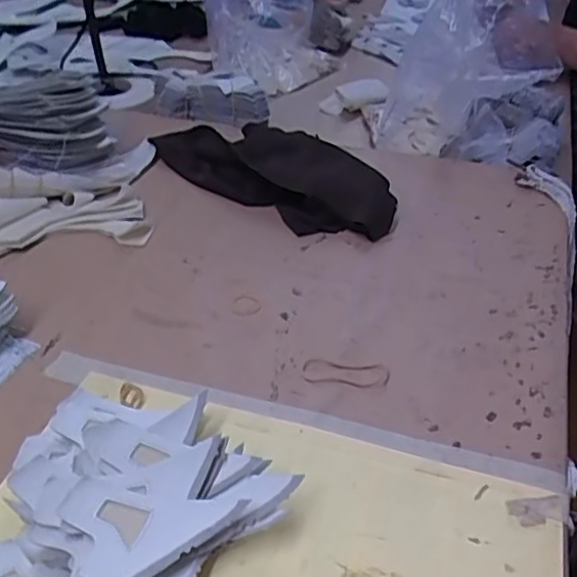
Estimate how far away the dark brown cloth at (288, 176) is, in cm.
61.4
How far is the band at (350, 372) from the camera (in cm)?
43.2
